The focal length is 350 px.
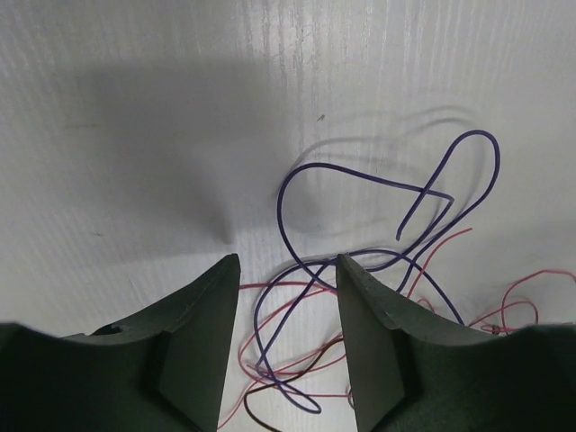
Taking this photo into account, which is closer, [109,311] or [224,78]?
[224,78]

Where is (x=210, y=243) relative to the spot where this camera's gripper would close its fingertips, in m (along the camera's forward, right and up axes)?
(0.000, -0.028, 0.010)

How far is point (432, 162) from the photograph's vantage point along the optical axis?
150 mm

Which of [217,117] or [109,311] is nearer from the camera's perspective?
[217,117]

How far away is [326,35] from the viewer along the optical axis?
0.116m

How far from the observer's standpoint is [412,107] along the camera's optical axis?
0.135 meters

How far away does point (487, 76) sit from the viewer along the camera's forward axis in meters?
0.135

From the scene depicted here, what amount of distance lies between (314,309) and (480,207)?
9.9 cm

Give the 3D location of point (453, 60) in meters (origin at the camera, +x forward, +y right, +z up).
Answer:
(0.129, 0.066, 0.063)

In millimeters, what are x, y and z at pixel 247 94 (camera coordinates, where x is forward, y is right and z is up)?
(121, -11, 46)

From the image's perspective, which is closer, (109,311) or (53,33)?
(53,33)

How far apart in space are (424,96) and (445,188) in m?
0.047

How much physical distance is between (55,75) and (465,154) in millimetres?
159

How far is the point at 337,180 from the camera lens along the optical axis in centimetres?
14.6

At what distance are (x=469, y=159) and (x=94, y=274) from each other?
6.72 inches

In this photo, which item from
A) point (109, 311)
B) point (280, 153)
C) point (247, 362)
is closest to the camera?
point (280, 153)

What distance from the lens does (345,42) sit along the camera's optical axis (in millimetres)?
118

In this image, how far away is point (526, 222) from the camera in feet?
0.601

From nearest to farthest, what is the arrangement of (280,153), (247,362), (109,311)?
(280,153), (109,311), (247,362)

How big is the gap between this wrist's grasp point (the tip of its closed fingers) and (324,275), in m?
0.034

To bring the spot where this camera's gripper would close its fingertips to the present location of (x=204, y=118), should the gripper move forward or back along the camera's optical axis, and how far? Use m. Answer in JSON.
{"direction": "back", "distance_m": 0.027}

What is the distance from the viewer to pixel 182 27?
0.351 feet

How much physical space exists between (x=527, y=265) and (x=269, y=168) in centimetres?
17.3

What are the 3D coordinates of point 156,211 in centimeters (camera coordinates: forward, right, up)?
(13.7, -4.8, 0.6)

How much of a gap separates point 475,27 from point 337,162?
7.1 cm

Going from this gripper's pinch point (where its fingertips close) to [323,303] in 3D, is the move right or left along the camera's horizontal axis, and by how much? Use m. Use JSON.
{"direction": "right", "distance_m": 0.025}

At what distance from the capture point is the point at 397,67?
0.126 meters
